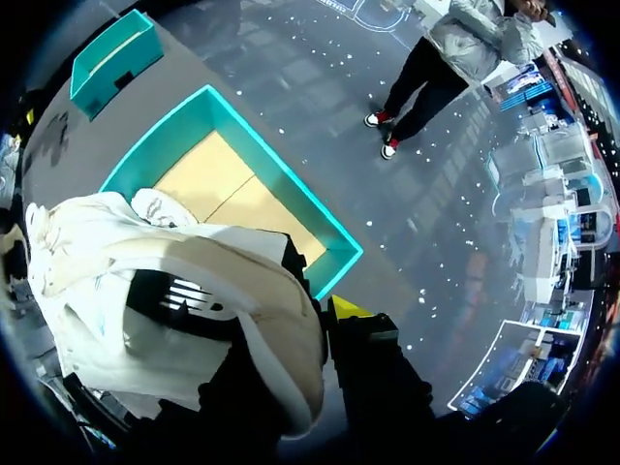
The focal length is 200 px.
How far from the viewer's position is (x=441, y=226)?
4.543 feet

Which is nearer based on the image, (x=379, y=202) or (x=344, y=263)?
(x=344, y=263)

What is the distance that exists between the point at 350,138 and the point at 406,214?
64.6cm

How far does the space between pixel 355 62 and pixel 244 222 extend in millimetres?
1776

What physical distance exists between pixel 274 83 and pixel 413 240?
57.45 inches

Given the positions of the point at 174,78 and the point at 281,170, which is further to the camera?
the point at 174,78

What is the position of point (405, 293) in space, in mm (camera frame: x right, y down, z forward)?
(237, 182, 477)

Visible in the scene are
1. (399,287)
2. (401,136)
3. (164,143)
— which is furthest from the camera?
(401,136)

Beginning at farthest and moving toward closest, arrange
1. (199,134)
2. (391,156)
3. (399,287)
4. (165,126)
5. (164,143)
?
(391,156)
(399,287)
(199,134)
(164,143)
(165,126)

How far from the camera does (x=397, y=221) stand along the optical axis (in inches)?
50.95

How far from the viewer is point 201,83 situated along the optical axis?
0.375 m

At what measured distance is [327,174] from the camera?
1.219 meters

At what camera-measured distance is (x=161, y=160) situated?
0.298m

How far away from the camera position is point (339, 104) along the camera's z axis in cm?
128.6

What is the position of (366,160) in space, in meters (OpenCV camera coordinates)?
(0.350, -0.422, 1.304)

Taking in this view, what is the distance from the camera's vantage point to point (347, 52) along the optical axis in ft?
4.456

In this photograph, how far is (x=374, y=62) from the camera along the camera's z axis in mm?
1423

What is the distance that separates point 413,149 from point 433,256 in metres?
0.824

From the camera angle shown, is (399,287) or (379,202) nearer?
(399,287)

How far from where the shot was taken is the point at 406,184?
4.427 ft

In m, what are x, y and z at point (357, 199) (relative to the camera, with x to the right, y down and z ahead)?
(0.270, -0.150, 1.252)

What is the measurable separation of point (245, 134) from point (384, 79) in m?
1.769

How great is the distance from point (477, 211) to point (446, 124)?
902mm
